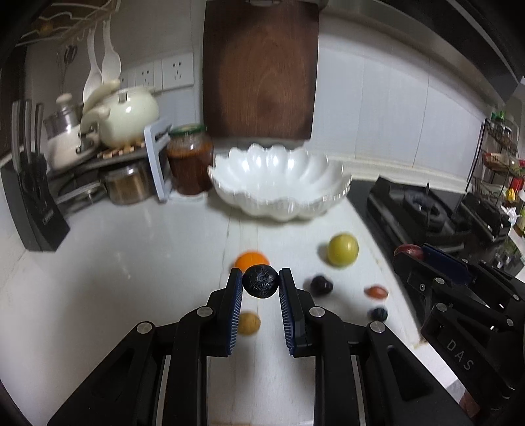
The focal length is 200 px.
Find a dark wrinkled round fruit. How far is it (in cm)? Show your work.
Pixel: (259, 278)
Edge pixels: (260, 264), (260, 298)
Span in pixels = 298 - 264 = 34 px
Real span ≈ 2.1 cm
Distance from the camera = focal length · real span / span in pixels = 200 · 2.1 / 34 = 12.4 cm
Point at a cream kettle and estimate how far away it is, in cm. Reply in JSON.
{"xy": [121, 113], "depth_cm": 28.9}
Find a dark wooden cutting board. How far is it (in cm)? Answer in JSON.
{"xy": [259, 53], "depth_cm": 33.7}
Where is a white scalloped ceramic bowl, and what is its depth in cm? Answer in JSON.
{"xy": [276, 182], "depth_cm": 45.8}
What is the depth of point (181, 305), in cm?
21.9
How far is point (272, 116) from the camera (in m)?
0.432
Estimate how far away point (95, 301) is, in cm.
20.2
